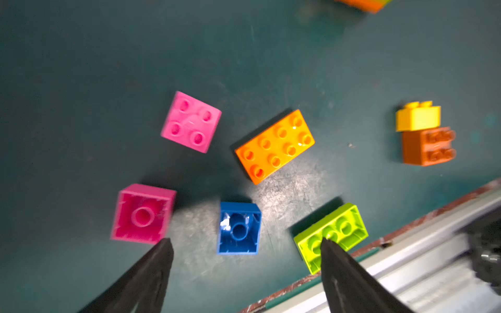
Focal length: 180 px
[request] Is the gripper to the left of the pink brick at (x=192, y=121) in the image? (Y/N)
[reply] N
[request] side-to-side offset of the blue brick at (x=240, y=215) from fingertips
In inches, please.
[reply] left 0.2 inches
[request] What lateral and vertical jog brings the TCP onto the line toward the orange oblong brick at (x=263, y=155), in inches?
[reply] right 0.5 inches, up 0.8 inches
